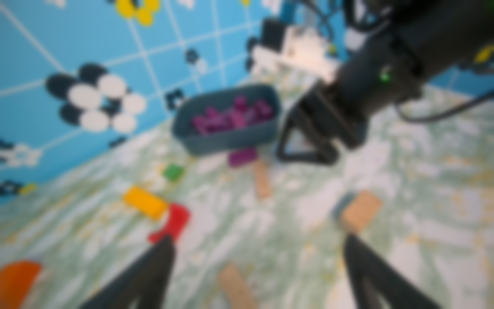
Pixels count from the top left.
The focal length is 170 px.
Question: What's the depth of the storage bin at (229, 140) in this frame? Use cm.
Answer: 36.2 centimetres

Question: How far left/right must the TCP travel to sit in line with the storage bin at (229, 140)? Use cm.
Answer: left: 5.3 centimetres

